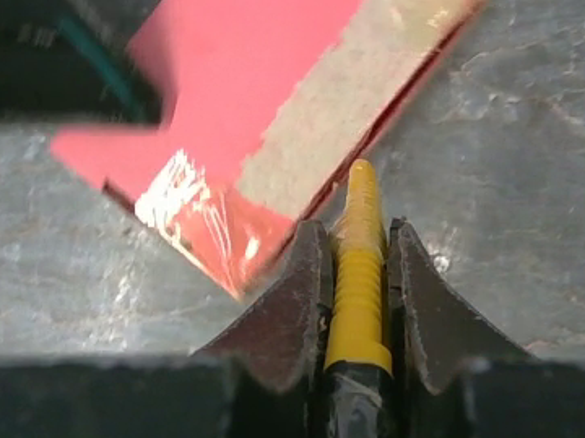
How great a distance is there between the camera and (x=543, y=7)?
0.21 meters

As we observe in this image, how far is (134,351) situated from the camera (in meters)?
0.24

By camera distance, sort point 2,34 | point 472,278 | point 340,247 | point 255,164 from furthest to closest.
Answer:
point 472,278, point 255,164, point 2,34, point 340,247

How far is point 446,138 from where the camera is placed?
223mm

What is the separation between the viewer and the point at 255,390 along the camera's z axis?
0.04 meters

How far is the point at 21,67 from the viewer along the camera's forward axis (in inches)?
6.66

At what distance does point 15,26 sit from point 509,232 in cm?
16.9

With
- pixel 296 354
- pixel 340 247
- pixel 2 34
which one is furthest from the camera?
pixel 2 34

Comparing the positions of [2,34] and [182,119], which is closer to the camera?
[2,34]

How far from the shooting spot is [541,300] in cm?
22.6

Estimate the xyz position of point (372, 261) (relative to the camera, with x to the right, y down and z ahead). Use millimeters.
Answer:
(15, 8, 119)

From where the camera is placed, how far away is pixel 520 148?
0.22m

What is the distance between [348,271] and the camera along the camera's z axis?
11.6cm

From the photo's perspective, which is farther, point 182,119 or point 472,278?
point 472,278

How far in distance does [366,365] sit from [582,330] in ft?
0.56

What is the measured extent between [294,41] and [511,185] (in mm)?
93

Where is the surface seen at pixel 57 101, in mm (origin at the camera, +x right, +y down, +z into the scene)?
(-63, -32, 178)

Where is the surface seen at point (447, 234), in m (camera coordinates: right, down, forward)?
(0.057, 0.006, 0.227)

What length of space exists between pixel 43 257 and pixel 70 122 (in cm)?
7.7

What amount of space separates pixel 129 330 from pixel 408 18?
14.9 centimetres

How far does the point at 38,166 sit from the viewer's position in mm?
240

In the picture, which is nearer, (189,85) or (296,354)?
(296,354)

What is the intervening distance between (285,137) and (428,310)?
4.53 inches
